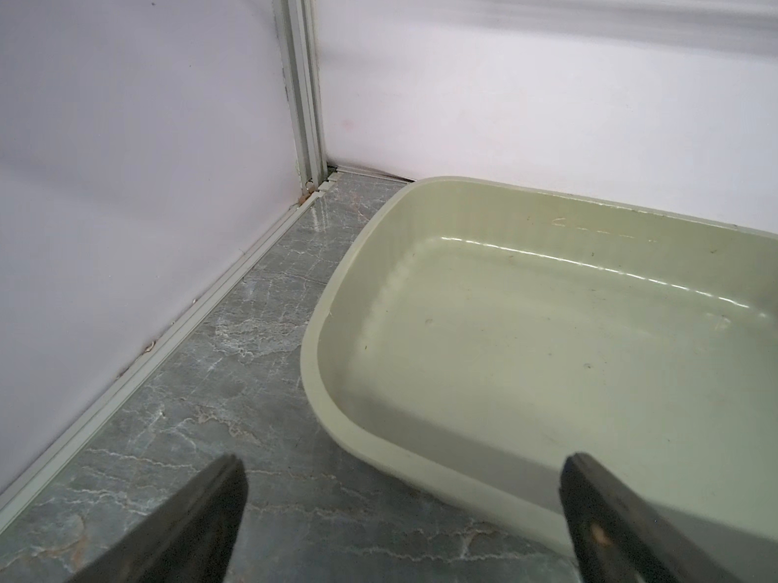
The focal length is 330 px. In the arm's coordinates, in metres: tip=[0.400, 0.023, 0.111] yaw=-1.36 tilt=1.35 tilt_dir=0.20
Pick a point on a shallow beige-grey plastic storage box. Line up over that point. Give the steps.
Shallow beige-grey plastic storage box: pixel (526, 327)
Spot straight below the gripper: (388, 568)
Error right in the image ≈ 0.110 m
Error up in the image ≈ 0.144 m
Image right, in the arm's axes = (cos(yaw), sin(yaw)) = (cos(-1.36), sin(-1.36)) = (0.209, -0.978)
Image up, in the arm's axes = (-sin(yaw), cos(yaw)) = (0.978, 0.209)
Move = error right × image right + error up × image up = 0.110 × (0.209, -0.978) + 0.144 × (0.978, 0.209) = (0.164, -0.077) m
Target = tip + move = (0.400, 0.023) + (0.164, -0.077) = (0.564, -0.054) m
Distance to move = √(0.164² + (-0.077)²) = 0.181 m
Lined up already (within 0.02 m)? 0.181 ≥ 0.02, so no
